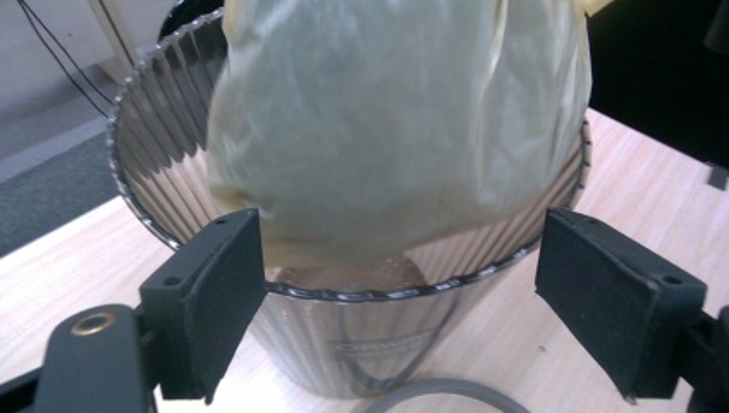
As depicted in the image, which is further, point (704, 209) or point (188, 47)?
point (704, 209)

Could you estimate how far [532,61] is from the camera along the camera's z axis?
0.411ft

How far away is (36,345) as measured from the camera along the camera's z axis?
0.33 metres

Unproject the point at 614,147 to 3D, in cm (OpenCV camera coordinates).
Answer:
(35.7, -8.5, 52.9)

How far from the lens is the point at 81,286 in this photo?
0.37 m

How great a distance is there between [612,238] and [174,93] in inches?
7.88

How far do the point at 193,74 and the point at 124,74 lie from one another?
147.5 cm

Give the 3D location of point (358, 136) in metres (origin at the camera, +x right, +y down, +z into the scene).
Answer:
(-0.002, -0.024, 0.128)

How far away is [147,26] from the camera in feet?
4.34

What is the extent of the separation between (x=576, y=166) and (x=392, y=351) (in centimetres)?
11.4

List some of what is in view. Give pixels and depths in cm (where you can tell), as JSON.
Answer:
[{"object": "bag", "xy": [396, 129], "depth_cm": 12.7}, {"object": "bin", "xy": [360, 288]}]

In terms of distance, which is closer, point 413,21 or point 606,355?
point 606,355

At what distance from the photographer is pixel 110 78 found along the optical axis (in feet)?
4.47

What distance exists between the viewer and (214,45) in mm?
206

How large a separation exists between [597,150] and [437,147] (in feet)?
1.65

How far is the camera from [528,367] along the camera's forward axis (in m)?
0.34

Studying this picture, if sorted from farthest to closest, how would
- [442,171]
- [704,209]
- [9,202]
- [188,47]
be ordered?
[9,202]
[704,209]
[188,47]
[442,171]

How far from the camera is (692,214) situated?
0.46 m
